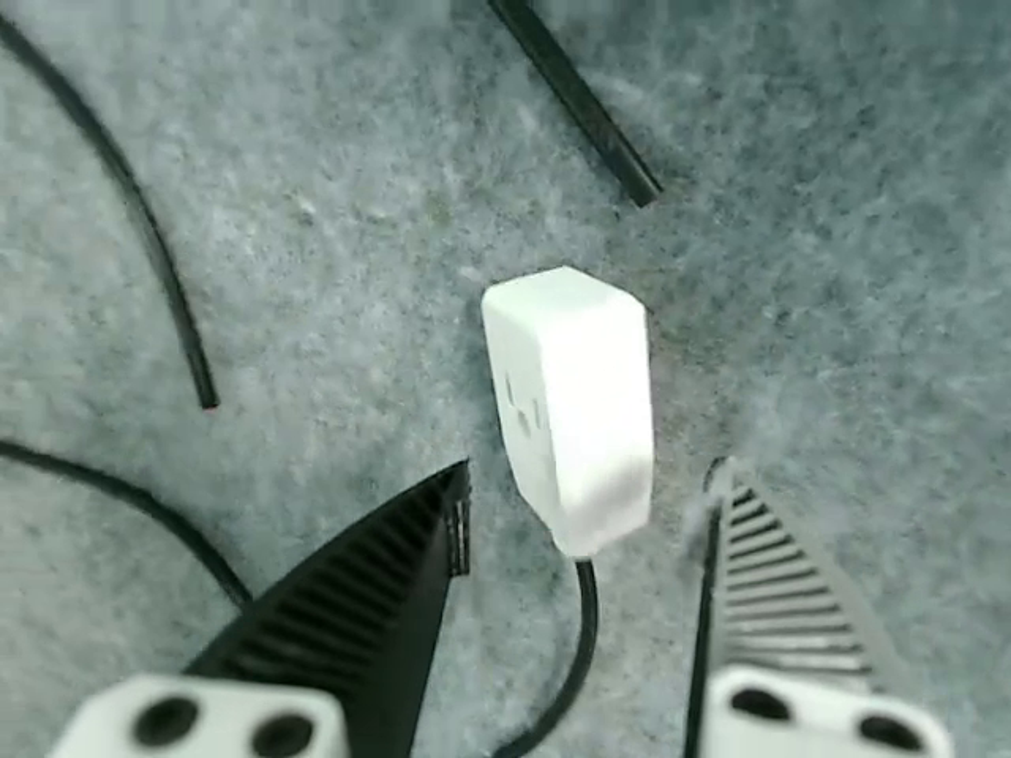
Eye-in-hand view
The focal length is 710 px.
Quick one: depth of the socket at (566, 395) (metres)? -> 0.118 m.
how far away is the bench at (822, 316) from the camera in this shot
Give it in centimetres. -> 14.2 cm.
